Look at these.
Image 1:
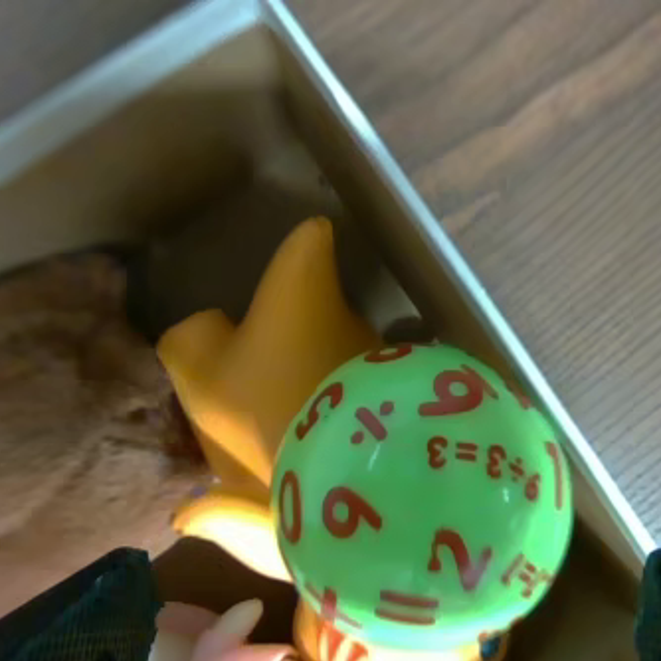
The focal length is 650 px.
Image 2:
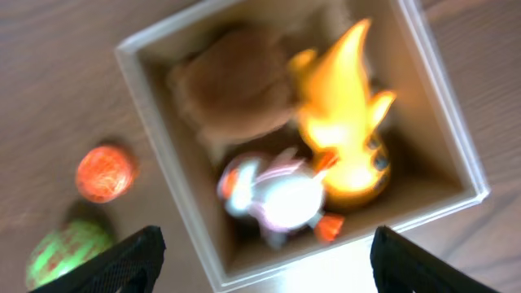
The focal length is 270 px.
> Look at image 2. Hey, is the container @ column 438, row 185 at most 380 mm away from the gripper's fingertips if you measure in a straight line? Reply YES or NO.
YES
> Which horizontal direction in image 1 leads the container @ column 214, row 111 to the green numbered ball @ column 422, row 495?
right
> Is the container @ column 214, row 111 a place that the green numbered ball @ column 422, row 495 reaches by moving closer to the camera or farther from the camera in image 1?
farther
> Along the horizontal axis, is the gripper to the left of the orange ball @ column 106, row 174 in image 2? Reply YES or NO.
NO
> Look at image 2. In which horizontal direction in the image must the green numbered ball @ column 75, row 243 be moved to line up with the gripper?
right
